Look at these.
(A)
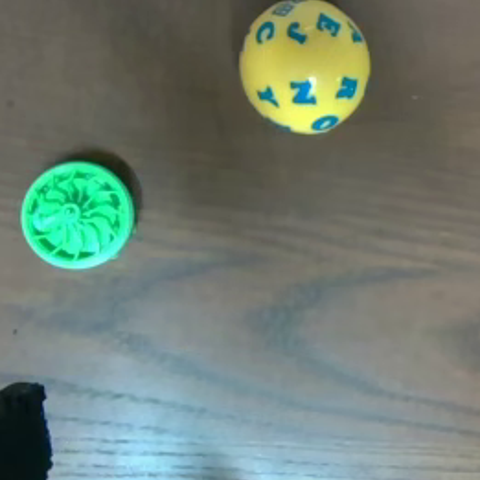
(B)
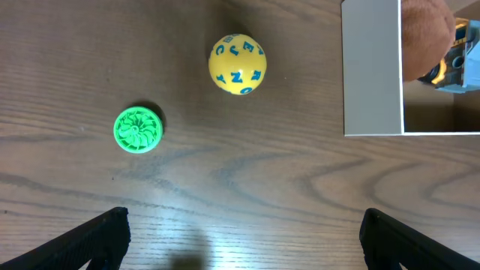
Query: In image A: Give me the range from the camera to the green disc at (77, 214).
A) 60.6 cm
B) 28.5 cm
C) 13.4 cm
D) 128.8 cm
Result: B
